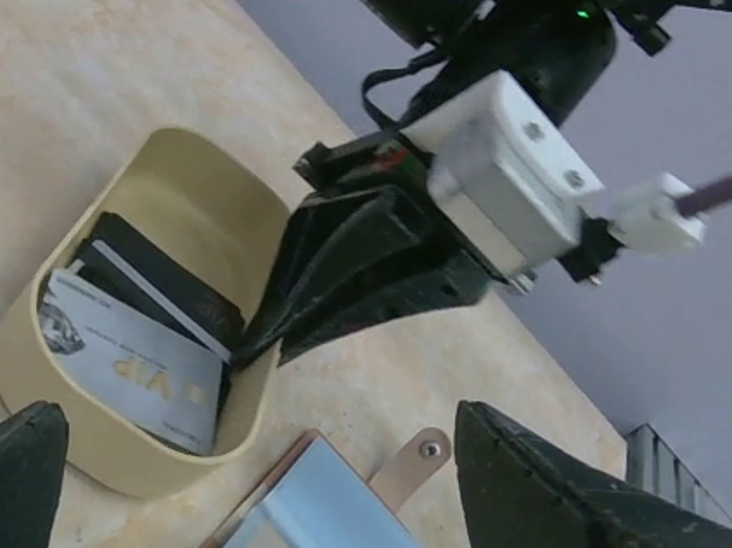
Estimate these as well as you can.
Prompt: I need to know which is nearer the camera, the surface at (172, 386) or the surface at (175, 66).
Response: The surface at (172, 386)

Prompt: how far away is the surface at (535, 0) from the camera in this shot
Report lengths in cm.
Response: 32.2 cm

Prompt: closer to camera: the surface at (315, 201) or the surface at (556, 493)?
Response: The surface at (556, 493)

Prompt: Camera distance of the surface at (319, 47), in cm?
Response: 78.9 cm

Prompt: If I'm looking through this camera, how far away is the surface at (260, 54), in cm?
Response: 67.4 cm

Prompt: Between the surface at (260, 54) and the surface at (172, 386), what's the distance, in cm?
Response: 44.6 cm

